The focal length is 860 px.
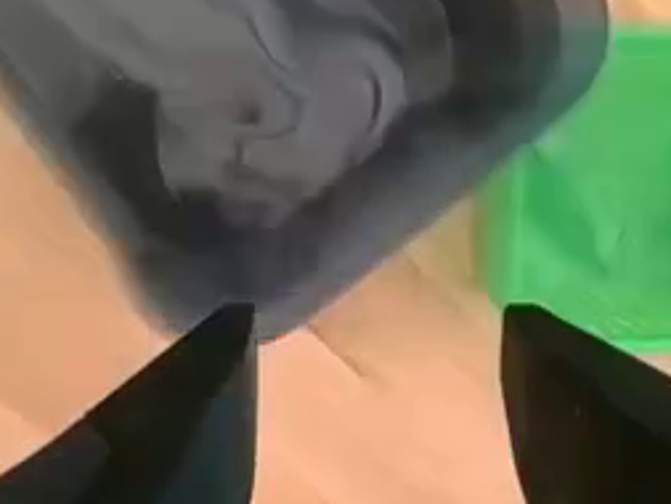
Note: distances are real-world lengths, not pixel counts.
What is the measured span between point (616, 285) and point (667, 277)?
21 millimetres

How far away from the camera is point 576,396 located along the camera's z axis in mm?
90

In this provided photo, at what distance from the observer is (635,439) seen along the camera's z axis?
7.8cm

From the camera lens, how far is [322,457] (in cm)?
33.7

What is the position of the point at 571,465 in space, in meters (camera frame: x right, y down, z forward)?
(0.025, 0.022, 0.092)

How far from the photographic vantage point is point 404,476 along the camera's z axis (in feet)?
1.131

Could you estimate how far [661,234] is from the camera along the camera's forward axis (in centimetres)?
34.1

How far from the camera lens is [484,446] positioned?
35.0 cm

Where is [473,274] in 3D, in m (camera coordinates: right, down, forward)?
(0.054, 0.008, 0.339)

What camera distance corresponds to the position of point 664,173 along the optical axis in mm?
339

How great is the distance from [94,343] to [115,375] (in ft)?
0.047

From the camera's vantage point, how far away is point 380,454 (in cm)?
34.2

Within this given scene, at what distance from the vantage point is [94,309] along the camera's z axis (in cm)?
31.4

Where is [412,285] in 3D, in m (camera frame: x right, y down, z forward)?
(0.029, 0.012, 0.336)
